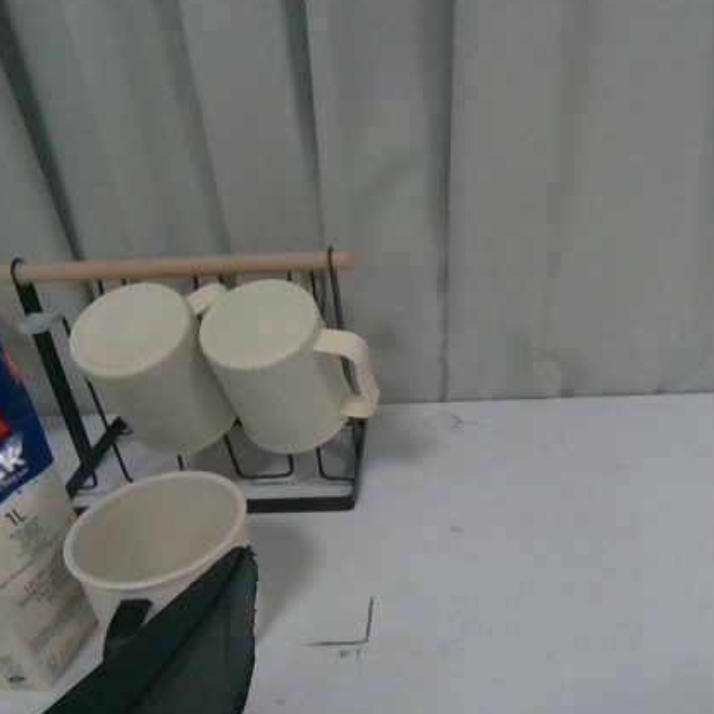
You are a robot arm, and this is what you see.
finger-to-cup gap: 37.6 cm.
